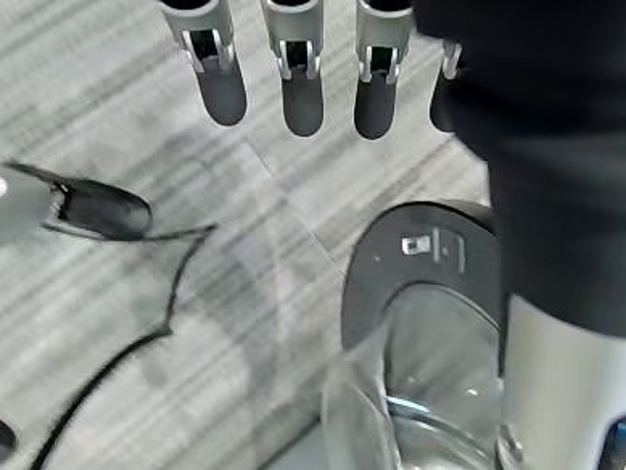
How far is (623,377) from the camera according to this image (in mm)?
74

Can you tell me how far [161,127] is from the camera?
0.670m

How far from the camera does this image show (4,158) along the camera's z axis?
632 millimetres

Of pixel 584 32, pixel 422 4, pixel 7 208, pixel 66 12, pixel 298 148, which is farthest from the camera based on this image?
pixel 298 148

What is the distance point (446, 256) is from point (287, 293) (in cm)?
41.9

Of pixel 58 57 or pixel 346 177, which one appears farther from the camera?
pixel 346 177

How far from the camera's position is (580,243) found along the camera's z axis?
0.062 m

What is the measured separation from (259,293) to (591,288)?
2.345 ft

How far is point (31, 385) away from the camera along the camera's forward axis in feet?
2.321

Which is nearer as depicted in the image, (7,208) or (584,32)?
(584,32)

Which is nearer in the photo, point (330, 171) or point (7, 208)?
point (7, 208)

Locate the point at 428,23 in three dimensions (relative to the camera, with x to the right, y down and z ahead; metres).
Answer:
(0.016, -0.029, 0.069)

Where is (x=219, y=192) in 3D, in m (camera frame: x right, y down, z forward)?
(-0.127, -0.059, 0.712)

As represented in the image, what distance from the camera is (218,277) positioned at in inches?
29.16

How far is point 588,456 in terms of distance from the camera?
92 millimetres

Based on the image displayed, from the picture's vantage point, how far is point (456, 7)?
60 millimetres

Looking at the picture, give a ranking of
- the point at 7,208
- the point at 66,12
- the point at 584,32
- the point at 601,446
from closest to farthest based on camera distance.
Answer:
1. the point at 584,32
2. the point at 601,446
3. the point at 7,208
4. the point at 66,12

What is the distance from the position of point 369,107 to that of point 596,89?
0.484ft

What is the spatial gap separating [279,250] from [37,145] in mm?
324

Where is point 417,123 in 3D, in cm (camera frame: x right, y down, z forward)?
(16.4, -17.6, 77.5)

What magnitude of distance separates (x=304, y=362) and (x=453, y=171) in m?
0.397

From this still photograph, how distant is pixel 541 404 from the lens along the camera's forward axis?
0.296 feet

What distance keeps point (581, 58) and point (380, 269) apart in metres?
0.452
